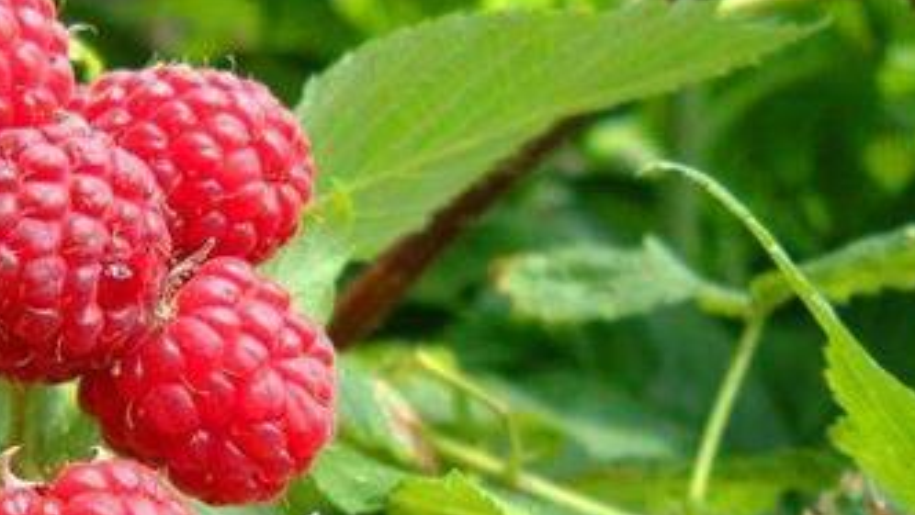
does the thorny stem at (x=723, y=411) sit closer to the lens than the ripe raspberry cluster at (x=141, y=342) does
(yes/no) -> No
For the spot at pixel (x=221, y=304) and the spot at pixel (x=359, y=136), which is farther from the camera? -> spot at pixel (x=359, y=136)
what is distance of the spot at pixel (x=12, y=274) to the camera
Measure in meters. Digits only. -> 0.176
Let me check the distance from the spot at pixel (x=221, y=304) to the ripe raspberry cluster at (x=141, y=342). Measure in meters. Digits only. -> 0.006
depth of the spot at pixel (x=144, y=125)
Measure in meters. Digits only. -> 0.192
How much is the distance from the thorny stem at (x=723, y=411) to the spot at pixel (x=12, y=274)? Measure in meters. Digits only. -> 0.099
